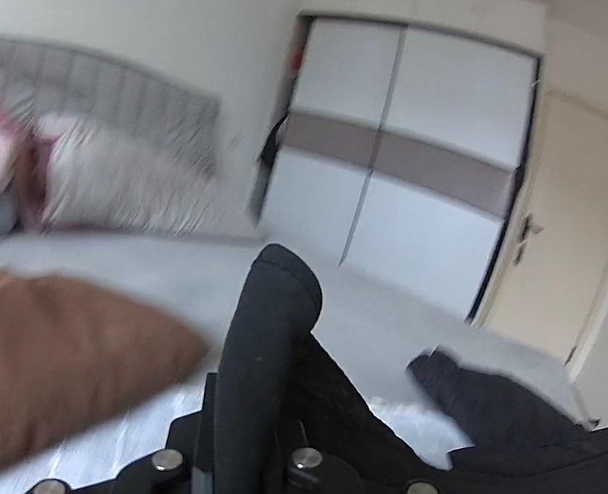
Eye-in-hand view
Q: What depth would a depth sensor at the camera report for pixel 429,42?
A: 1.93 m.
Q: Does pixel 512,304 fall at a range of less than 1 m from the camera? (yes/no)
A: No.
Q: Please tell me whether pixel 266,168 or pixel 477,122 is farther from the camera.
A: Pixel 266,168.
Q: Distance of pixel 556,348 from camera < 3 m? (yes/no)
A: Yes.
